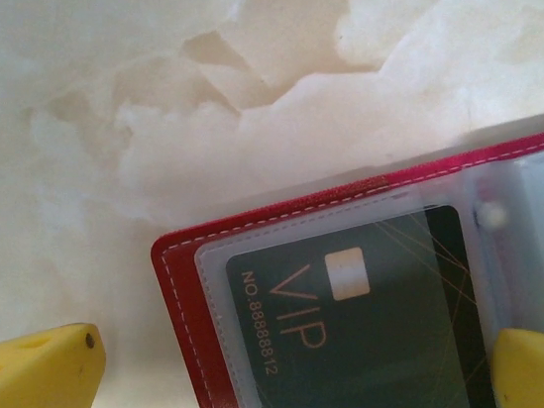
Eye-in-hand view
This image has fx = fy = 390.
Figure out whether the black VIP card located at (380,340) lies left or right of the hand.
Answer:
Right.
